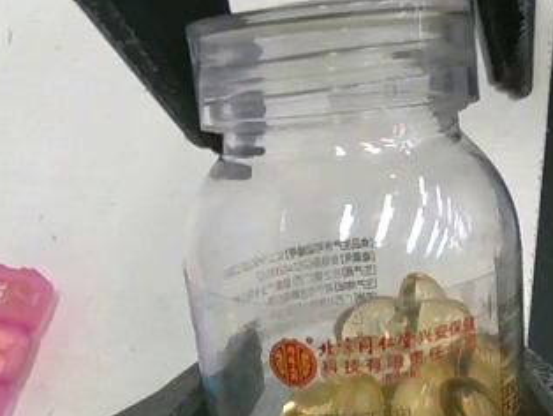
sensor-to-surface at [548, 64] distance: 40 centimetres
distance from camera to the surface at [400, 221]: 9 centimetres
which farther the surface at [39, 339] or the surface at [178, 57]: The surface at [39, 339]
